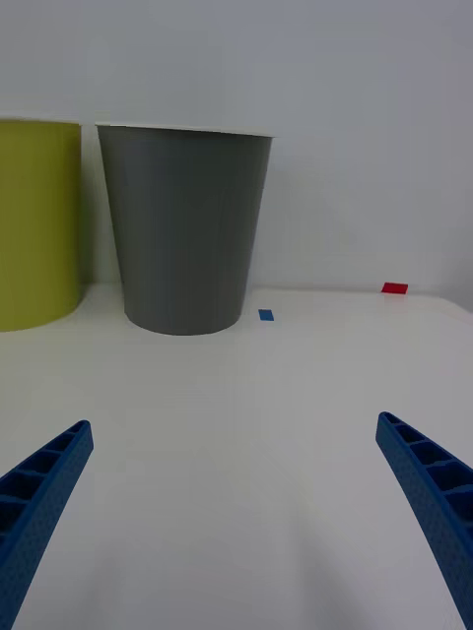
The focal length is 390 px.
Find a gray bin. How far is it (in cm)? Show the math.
Position in the image: (184, 226)
Opposite edges: (171, 334), (185, 129)
Span in the image = sqrt((185 - 171)**2 + (334 - 129)**2) = 205 px
Actual span ~ 22.6 cm
Distance = focal length * actual span / span in the image = 390 * 22.6 / 205 = 43.0 cm
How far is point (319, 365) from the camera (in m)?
0.43
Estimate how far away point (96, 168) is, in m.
0.54
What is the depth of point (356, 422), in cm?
34.2
